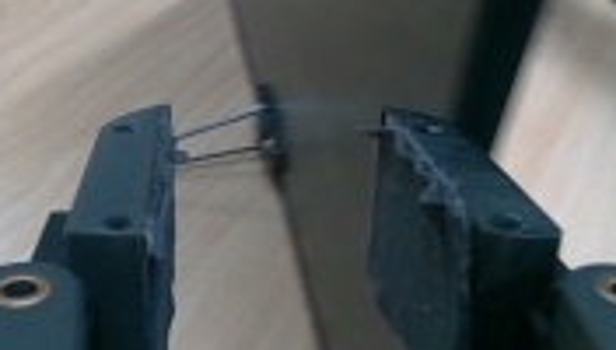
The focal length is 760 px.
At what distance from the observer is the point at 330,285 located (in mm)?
280

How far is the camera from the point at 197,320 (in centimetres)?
28.7

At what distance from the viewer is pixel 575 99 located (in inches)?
19.76

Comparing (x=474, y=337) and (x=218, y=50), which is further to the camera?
(x=218, y=50)

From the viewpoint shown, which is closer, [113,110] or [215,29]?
[113,110]

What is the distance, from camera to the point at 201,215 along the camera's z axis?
1.060 ft

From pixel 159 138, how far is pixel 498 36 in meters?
0.062

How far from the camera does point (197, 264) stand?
305mm

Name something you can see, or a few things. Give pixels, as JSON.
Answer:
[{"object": "thin wire", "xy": [229, 120]}]

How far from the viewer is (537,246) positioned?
8.2 centimetres

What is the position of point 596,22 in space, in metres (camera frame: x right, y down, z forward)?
(0.208, -0.112, 0.589)

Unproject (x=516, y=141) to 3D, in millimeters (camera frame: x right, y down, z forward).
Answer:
(114, -19, 447)

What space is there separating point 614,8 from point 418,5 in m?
0.502

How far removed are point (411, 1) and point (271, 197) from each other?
0.184 m

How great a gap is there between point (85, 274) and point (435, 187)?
42 millimetres

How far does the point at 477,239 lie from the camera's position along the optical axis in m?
0.082

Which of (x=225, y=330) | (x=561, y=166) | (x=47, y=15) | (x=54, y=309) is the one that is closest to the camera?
(x=54, y=309)

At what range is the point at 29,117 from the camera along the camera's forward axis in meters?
0.323
